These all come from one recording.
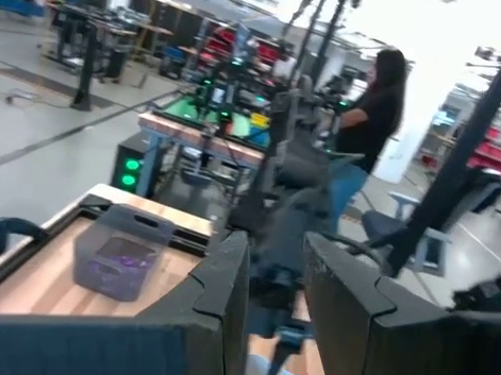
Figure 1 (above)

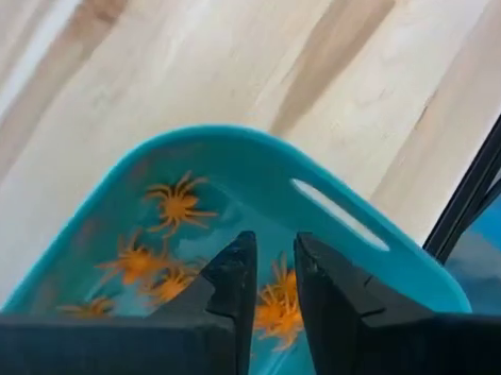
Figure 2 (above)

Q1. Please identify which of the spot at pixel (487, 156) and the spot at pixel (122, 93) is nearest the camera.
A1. spot at pixel (122, 93)

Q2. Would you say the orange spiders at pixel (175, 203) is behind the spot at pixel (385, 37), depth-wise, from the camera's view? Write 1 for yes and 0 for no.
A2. 0

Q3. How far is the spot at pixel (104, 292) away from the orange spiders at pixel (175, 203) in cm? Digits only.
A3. 5

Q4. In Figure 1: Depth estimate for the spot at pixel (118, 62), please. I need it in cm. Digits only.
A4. 495

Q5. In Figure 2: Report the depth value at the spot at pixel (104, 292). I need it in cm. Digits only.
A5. 16

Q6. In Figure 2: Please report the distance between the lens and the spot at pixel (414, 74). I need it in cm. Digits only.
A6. 20

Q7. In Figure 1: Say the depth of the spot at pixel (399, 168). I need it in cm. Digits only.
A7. 492

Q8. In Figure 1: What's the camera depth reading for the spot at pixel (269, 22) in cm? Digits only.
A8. 464

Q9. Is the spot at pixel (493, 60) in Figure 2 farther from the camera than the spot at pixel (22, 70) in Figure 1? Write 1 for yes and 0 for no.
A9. 0

